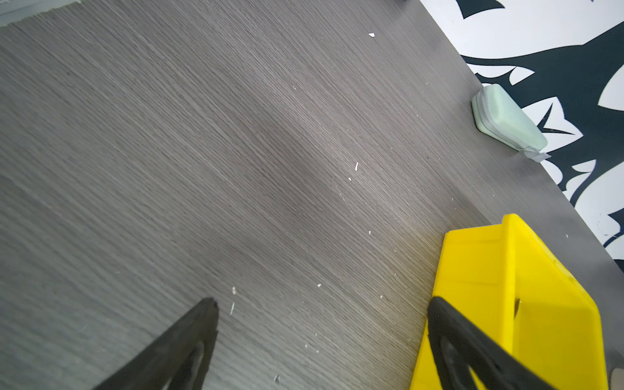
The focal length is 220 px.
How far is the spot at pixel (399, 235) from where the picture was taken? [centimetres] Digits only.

23.8

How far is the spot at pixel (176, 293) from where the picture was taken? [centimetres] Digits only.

13.9

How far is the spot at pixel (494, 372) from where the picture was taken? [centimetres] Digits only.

6.0

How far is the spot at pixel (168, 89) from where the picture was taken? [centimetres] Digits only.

16.9

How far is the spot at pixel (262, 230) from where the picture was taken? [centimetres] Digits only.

17.4

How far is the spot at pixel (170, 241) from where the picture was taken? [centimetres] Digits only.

14.4

